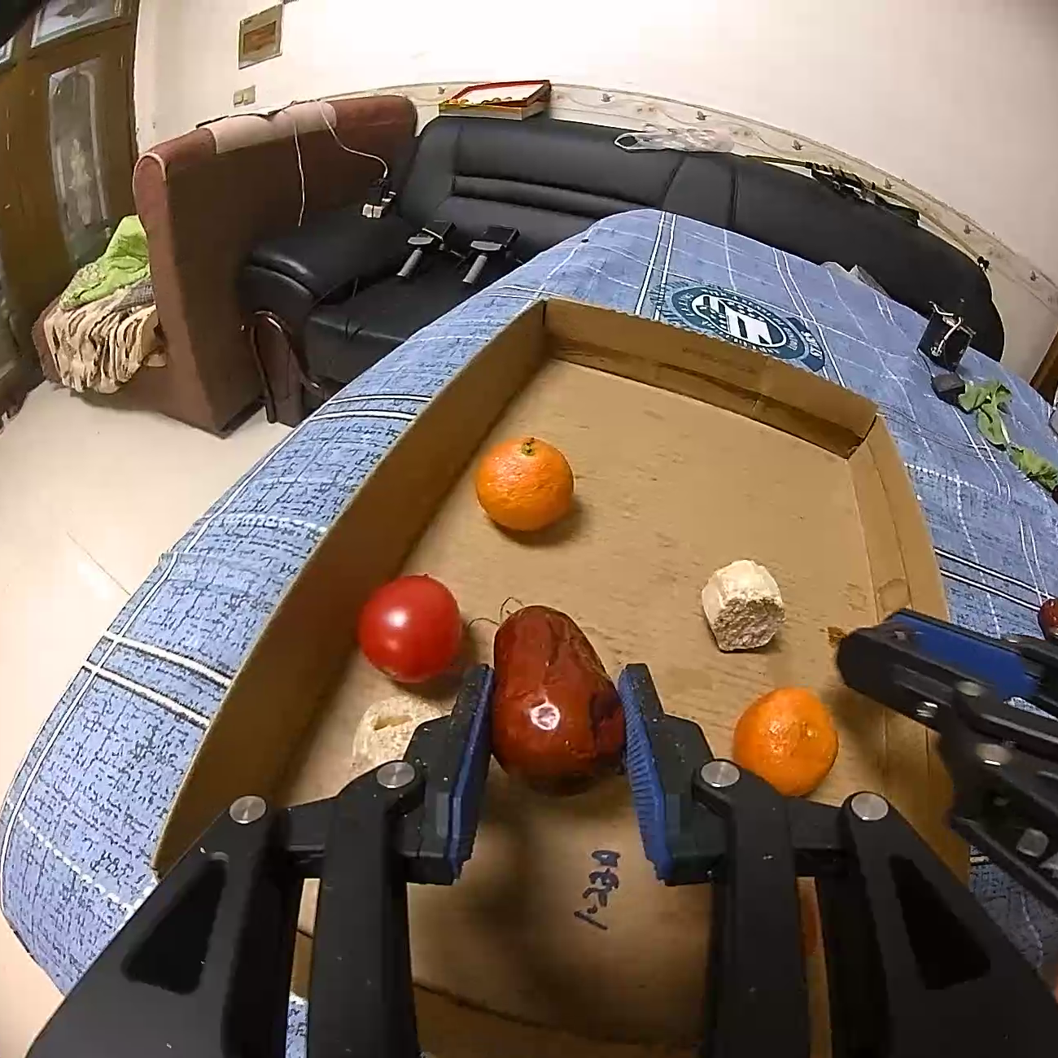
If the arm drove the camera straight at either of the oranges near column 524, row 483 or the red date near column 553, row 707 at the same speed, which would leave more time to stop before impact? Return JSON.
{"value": "the oranges"}
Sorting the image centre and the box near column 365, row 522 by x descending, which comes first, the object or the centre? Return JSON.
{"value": "the centre"}
